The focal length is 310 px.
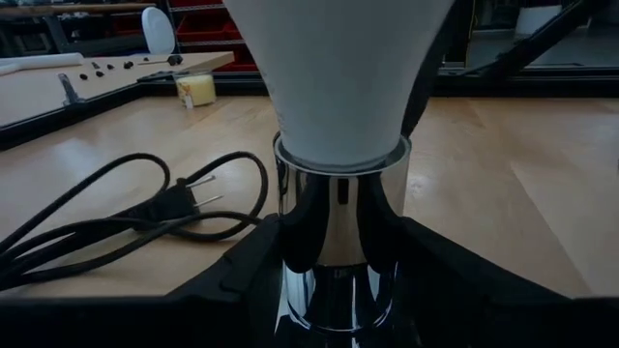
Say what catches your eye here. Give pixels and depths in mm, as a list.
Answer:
- plug (184,197): 194 mm

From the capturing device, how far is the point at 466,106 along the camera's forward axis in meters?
0.366

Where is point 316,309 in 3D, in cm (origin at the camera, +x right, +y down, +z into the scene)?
(0.1, 4.4, 10.3)

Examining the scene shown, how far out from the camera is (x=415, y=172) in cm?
23.6

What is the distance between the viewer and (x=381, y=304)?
0.346 feet

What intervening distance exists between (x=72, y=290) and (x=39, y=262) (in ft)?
0.085

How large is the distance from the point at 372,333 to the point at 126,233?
154 mm

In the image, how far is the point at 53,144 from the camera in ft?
1.093

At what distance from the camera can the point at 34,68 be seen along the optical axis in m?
0.868

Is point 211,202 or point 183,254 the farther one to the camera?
point 211,202

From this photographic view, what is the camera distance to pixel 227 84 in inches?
18.06

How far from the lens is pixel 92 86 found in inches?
23.01

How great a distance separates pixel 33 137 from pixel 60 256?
26.7cm

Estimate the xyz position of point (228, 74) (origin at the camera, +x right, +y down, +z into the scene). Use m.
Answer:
(-0.130, -0.160, 0.486)

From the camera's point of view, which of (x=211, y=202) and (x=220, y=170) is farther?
(x=220, y=170)

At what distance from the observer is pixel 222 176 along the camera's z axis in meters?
0.250

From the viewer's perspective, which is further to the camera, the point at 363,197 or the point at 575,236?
the point at 575,236

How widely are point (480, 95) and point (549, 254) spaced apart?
0.292 metres
